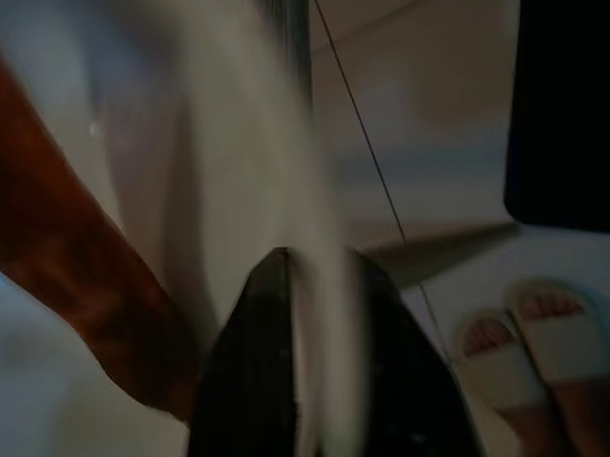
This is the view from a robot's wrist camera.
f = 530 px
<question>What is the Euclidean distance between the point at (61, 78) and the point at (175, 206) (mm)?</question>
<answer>38</answer>
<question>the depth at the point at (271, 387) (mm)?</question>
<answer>68</answer>
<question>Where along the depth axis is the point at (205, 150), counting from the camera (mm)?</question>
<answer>105</answer>
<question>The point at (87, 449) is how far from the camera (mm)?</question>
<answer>144</answer>
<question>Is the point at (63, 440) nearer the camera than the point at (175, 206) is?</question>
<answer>no</answer>
